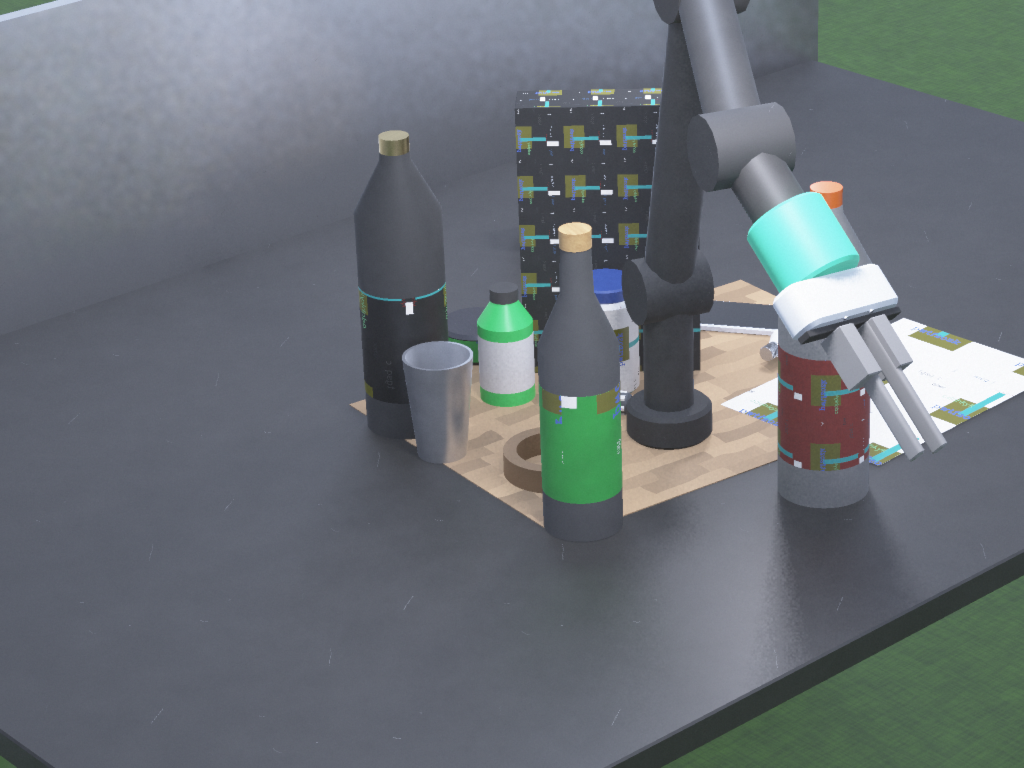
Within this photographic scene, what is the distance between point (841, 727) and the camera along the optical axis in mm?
4021

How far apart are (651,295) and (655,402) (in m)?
0.126

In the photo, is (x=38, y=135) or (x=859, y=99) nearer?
(x=38, y=135)

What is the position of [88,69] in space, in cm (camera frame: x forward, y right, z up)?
(310.2, -46.8, 34.8)

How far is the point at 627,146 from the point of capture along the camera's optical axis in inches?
113.05

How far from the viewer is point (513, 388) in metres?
2.902

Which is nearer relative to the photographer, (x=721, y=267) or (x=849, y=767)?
(x=721, y=267)

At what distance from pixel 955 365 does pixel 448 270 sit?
0.626m

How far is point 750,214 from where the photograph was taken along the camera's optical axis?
92.70 inches

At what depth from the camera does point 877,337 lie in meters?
2.327

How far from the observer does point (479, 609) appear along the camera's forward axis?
99.54 inches

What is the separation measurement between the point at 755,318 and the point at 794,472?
42.4cm

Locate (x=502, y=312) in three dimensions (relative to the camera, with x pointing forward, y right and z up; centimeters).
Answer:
(287.7, -1.0, 7.3)

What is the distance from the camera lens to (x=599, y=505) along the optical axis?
103.28 inches

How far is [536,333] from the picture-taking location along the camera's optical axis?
2.965 metres

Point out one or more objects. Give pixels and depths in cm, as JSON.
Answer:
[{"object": "bottle", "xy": [506, 349], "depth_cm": 288.3}]

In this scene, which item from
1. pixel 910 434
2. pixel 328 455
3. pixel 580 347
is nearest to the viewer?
pixel 910 434

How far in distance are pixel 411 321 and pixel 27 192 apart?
0.550m
